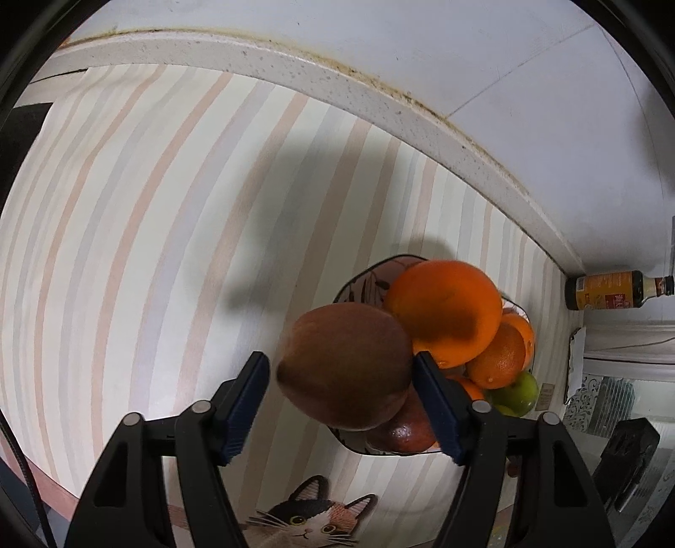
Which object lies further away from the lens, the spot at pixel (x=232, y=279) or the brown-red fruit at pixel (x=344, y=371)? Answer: The spot at pixel (x=232, y=279)
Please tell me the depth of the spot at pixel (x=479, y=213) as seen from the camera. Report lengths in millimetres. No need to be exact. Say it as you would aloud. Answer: Two hundred fifty-six millimetres
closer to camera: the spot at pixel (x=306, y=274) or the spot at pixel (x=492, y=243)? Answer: The spot at pixel (x=306, y=274)
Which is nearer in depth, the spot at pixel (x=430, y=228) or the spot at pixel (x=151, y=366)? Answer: The spot at pixel (x=151, y=366)
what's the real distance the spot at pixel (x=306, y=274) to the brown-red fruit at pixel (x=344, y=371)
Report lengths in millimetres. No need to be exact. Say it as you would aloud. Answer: One hundred three millimetres
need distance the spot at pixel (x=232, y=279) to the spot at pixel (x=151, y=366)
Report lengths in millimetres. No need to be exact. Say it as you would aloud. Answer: Ninety millimetres
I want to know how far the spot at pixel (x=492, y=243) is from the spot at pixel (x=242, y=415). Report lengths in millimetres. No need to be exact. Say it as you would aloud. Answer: Two hundred ninety-seven millimetres
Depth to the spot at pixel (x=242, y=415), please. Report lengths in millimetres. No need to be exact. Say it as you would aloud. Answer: Seventy-three millimetres
